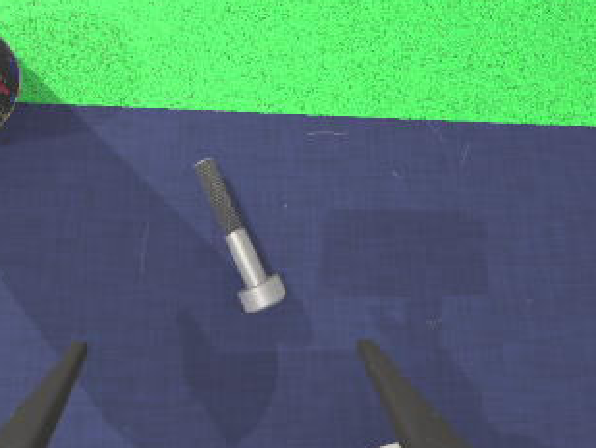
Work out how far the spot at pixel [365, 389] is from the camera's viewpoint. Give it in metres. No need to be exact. 0.19 metres
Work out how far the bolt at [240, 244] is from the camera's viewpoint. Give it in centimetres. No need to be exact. 16 centimetres
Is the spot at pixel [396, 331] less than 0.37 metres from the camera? yes
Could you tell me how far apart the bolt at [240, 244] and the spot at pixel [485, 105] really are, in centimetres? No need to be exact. 16 centimetres
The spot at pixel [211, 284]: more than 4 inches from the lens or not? yes
